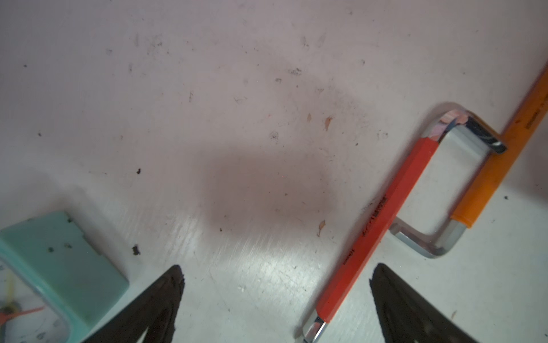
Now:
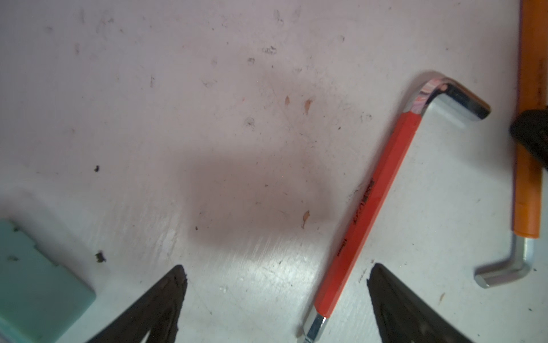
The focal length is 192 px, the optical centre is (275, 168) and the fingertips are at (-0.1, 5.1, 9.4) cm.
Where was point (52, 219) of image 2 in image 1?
[98, 214]
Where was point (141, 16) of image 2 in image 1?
[185, 41]
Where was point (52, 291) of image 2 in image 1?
[96, 277]
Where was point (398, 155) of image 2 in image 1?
[412, 176]
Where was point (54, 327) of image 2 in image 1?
[97, 309]
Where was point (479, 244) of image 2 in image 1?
[494, 265]
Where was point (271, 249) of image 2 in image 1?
[287, 254]
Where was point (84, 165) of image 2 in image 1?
[128, 168]
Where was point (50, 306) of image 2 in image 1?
[95, 290]
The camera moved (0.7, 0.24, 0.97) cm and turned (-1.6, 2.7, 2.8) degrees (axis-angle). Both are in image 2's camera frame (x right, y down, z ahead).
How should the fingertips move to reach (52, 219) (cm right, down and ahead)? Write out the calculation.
In image 1: (98, 214)
Lens distortion: small
Corrected for the turn = (98, 214) rotated by (1.6, -2.7, -2.8) degrees = (84, 219)
Disparity in x = 84 - 52 = 32 px
Pixels from centre = 84 - 275 = -191 px
Depth = (focal length * move right - pixels from centre * move ahead) / disparity = (192 * 0.7 - (-191) * 0.97) / 32 = (134.4 - (-185.27)) / 32 = 319.67 / 32 = 10.0 cm
Right of the camera ~ -11.6 cm
Down from the camera ~ 2.5 cm
From the fingertips = (right, down, depth) - fingertips = (-11.6, 2.5, 10.0) - (-0.1, 5.1, 9.4) = (-11.5, -2.6, 0.6) cm
Between the fingers? no
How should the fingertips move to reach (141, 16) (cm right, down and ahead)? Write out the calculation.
In image 1: (185, 41)
Lens distortion: small
Corrected for the turn = (185, 41) rotated by (1.6, -2.7, -2.8) degrees = (165, 35)
Disparity in x = 165 - 141 = 24 px
Pixels from centre = 165 - 275 = -110 px
Depth = (focal length * move right - pixels from centre * move ahead) / disparity = (192 * 0.7 - (-110) * 0.97) / 24 = (134.4 - (-106.7)) / 24 = 241.1 / 24 = 10.0 cm
Right of the camera ~ -7.0 cm
Down from the camera ~ -7.4 cm
From the fingertips = (right, down, depth) - fingertips = (-7.0, -7.4, 10.0) - (-0.1, 5.1, 9.4) = (-6.9, -12.5, 0.6) cm
Between the fingers? no
